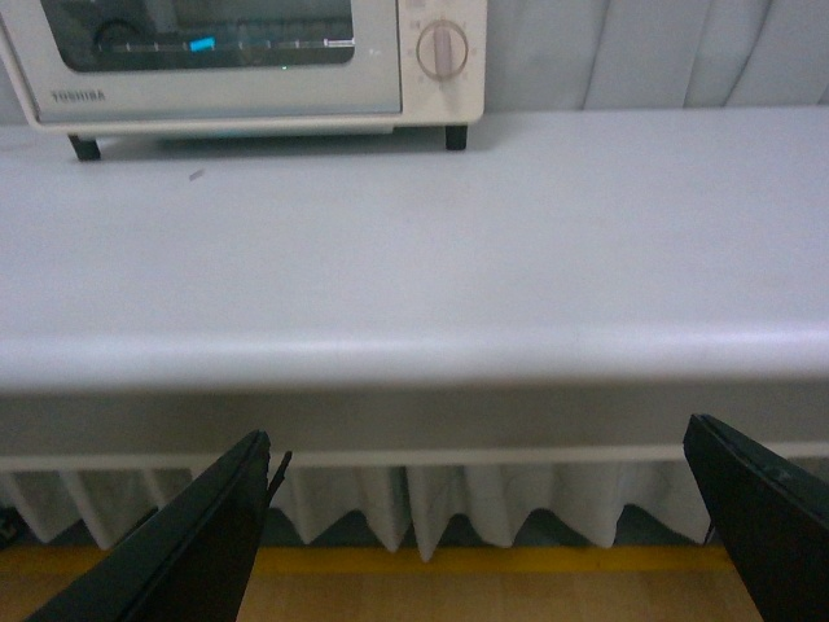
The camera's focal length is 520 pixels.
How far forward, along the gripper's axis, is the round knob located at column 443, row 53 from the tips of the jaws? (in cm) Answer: ~40.4 centimetres
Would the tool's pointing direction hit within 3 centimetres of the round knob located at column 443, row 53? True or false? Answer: false
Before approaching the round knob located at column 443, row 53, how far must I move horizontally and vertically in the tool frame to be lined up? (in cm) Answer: 1.4 centimetres to the right, 4.6 centimetres up
